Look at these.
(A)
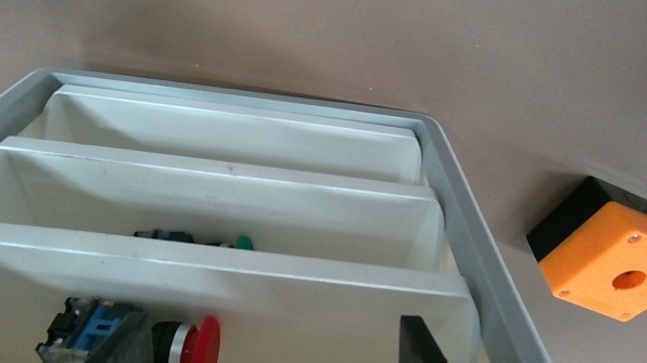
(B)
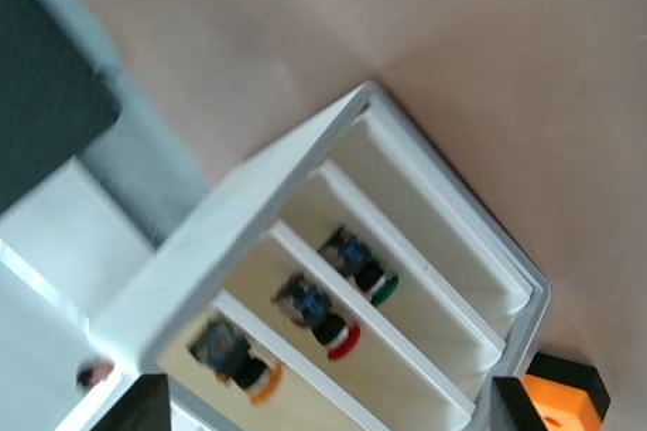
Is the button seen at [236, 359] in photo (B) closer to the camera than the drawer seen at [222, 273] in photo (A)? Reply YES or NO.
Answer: NO.
